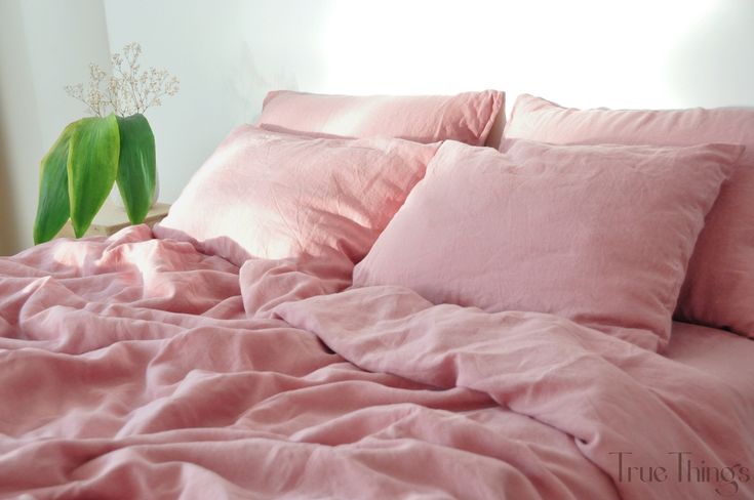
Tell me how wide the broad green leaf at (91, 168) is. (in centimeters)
11.3 centimeters
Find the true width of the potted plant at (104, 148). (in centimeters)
23.4 centimeters
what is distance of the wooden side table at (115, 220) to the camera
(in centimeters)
328.7 centimeters
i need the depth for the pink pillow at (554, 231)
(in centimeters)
225.6 centimeters
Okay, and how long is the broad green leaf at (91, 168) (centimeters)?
27.4 centimeters
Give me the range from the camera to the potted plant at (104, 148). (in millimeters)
3093 millimeters
